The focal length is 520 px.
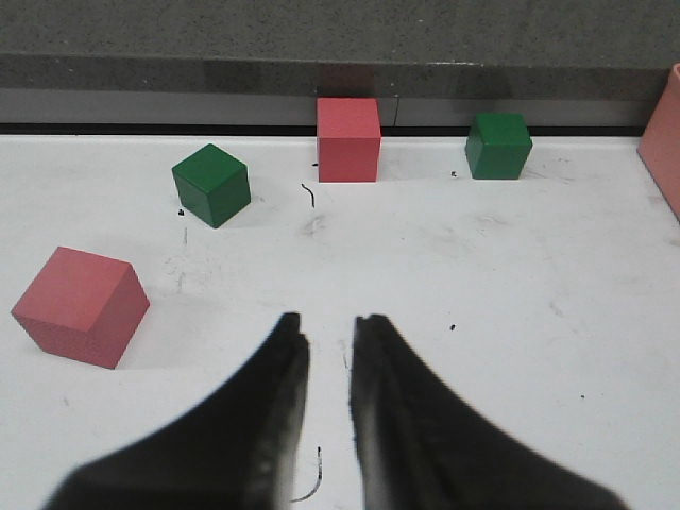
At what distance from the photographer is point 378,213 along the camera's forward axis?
0.51 meters

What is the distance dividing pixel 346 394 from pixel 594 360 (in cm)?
20.0

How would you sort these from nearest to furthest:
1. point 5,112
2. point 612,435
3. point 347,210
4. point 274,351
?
point 274,351 < point 612,435 < point 347,210 < point 5,112

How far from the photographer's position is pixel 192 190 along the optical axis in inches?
18.15

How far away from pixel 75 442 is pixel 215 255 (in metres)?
0.18

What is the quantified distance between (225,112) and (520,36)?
12.53 inches

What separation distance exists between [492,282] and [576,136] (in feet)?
0.79

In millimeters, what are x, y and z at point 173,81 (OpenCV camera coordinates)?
(-164, -148, 516)

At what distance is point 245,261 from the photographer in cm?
46.2

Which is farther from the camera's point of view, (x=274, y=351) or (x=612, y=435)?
(x=612, y=435)

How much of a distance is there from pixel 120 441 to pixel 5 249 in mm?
217

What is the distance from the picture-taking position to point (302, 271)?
0.46 meters

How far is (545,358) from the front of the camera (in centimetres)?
41.6

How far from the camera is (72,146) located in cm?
54.7

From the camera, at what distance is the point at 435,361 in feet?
1.34

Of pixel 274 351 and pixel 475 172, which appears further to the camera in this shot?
pixel 475 172

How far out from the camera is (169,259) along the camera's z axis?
1.509 feet

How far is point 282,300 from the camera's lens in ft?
1.44

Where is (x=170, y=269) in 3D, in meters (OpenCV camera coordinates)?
(-0.148, 0.033, 0.453)

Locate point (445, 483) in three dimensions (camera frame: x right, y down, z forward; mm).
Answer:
(12, 29, 61)

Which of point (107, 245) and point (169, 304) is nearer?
point (169, 304)

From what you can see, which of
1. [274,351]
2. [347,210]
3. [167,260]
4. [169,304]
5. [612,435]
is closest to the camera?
[274,351]

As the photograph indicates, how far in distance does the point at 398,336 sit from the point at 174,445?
5.3cm
